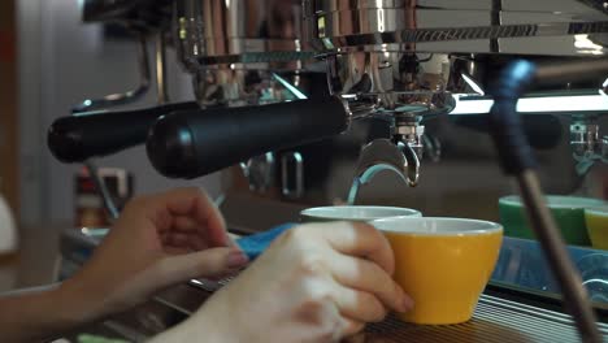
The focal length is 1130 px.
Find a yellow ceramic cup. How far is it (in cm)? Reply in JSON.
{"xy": [442, 264], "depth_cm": 69.6}
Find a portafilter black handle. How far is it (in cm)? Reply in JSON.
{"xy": [238, 134], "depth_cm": 70.8}
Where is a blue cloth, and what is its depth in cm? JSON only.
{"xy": [261, 241], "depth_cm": 98.2}
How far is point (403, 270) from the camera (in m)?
0.704
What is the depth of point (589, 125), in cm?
83.6
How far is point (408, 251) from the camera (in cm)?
69.8
